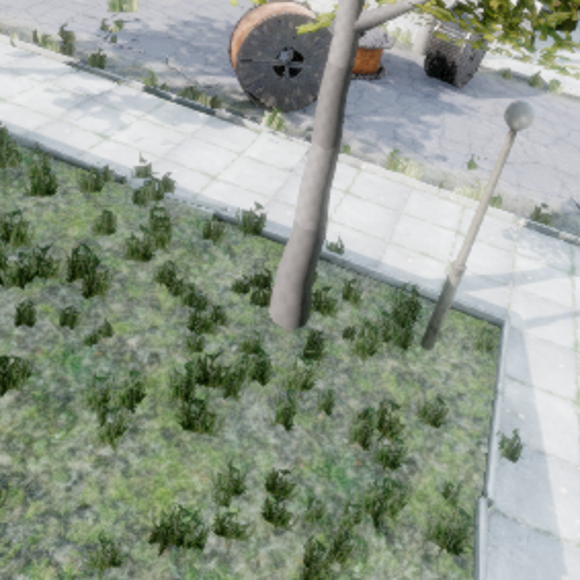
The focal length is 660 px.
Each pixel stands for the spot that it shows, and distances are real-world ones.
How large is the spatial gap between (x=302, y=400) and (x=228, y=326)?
4.30 ft

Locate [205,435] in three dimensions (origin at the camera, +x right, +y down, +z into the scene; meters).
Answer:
(-0.80, 1.38, 7.00)

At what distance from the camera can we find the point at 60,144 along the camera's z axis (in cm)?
1060

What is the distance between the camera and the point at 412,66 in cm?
1710

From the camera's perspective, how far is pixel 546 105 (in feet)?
55.2

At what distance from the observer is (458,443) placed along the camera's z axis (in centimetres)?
748

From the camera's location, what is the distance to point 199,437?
6968mm

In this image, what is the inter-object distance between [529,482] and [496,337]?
223 cm

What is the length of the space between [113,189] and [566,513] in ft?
23.8

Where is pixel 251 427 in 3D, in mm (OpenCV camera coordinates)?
(-364, 1346, 7163)

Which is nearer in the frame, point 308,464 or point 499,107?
point 308,464

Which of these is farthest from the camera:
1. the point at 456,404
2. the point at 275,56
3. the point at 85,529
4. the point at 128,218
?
the point at 275,56

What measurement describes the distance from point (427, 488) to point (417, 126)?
9.08 m

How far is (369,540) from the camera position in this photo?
6.46 metres

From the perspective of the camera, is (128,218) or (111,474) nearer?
(111,474)

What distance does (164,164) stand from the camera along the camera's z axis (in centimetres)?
1073

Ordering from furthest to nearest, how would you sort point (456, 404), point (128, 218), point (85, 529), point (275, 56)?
point (275, 56), point (128, 218), point (456, 404), point (85, 529)

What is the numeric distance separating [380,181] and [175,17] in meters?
8.27

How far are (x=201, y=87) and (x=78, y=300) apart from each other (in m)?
6.82

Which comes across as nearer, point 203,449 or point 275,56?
point 203,449

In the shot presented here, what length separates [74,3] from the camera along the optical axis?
51.4 feet

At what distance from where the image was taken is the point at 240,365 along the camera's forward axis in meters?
7.47

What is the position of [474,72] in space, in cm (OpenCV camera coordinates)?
(503, -590, 1674)
